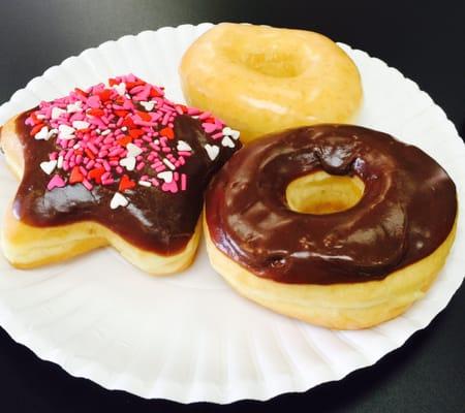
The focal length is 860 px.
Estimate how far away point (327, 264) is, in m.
0.31
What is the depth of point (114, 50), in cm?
44.3
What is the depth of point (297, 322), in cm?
32.5
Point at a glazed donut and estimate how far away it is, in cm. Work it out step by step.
Pixel: (332, 224)
Endpoints: (204, 220), (454, 228)
Span in the image = sqrt((454 - 204)^2 + (228 - 220)^2) = 250 px
True span: about 9.3 cm
Depth = focal length * true span / span in the image = 860 * 9.3 / 250 = 32.0 cm
